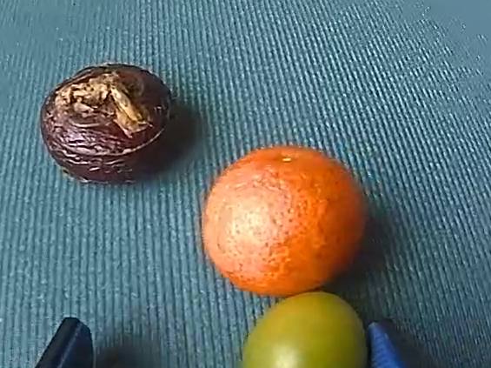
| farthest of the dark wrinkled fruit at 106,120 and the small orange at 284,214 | the dark wrinkled fruit |
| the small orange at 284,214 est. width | 0.04 m |
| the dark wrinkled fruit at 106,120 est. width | 0.04 m |
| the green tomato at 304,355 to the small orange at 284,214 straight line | 0.03 m |
